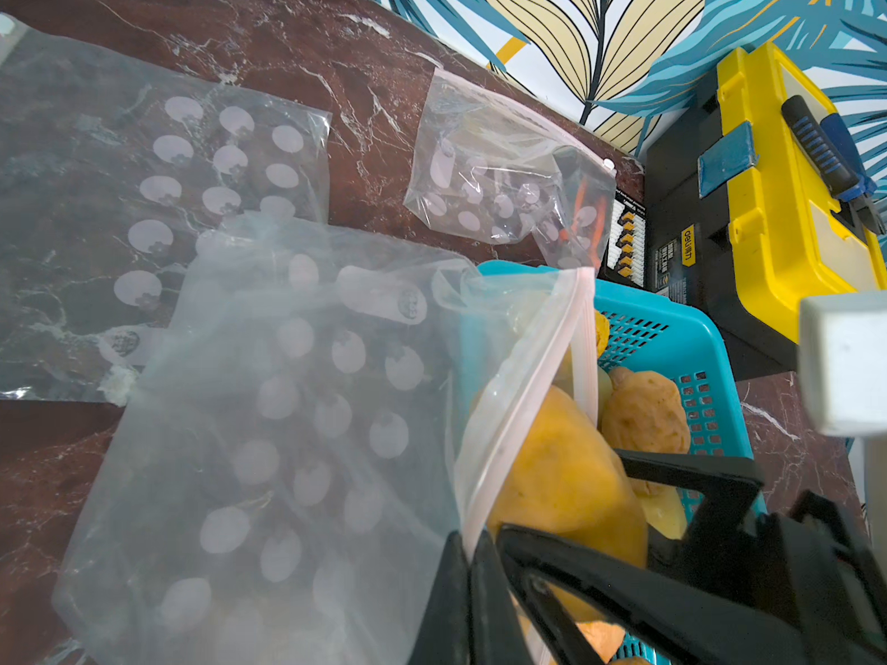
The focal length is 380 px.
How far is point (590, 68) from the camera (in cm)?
51.7
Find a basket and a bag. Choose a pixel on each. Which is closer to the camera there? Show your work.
Basket: at (665, 336), depth: about 35.8 cm
Bag: at (504, 180), depth: about 43.7 cm
Comparison: 35.8 < 43.7
Answer: basket
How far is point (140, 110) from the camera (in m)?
0.293
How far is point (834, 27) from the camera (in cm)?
45.1
